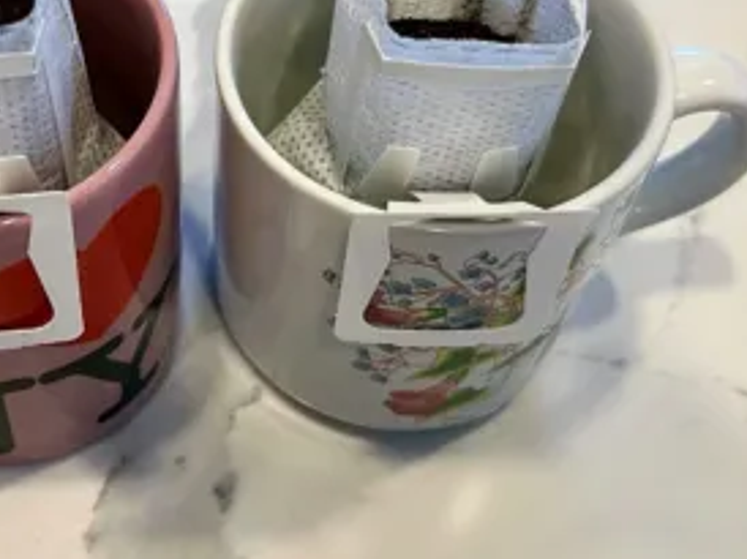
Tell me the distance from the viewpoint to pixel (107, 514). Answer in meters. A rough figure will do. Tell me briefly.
The distance between the lens and pixel (107, 514) is 0.43 meters.
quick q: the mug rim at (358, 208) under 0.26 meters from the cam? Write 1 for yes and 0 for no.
0
